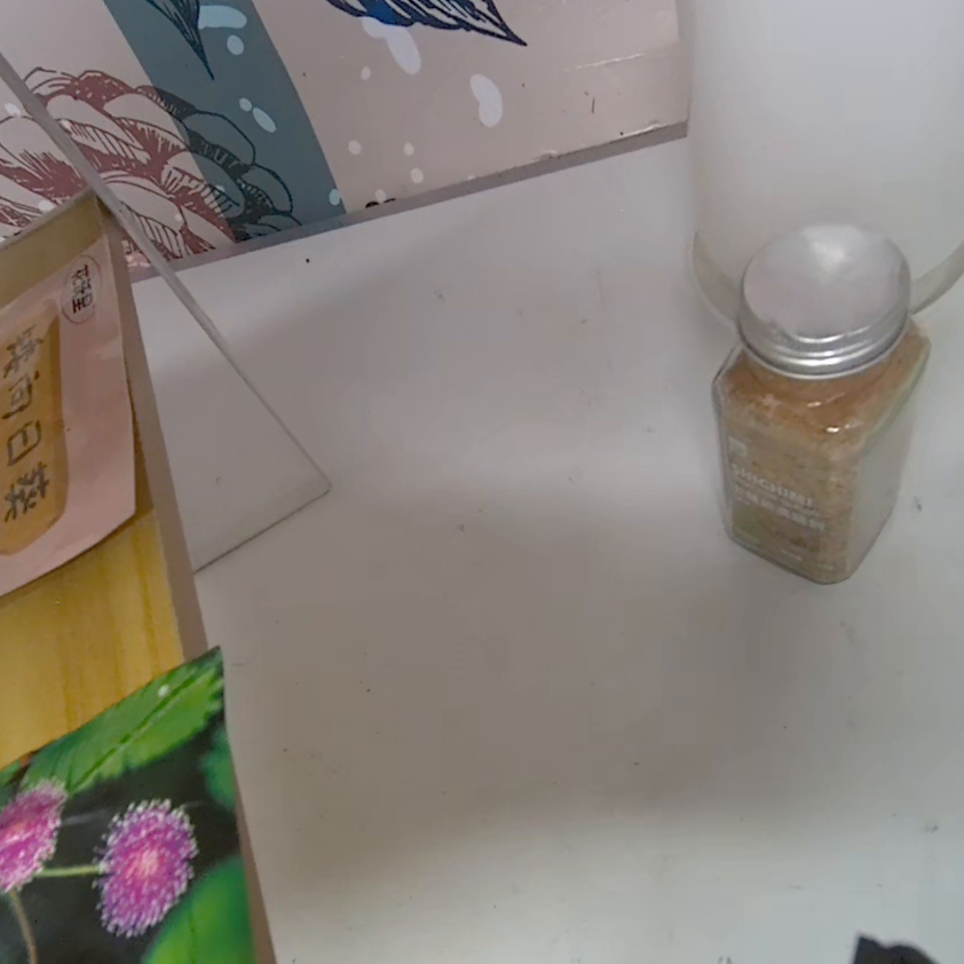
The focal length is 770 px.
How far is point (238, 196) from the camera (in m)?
0.530
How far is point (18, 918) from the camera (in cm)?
12.7
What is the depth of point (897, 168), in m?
0.258
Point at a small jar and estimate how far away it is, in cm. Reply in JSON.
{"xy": [818, 377], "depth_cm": 20.6}
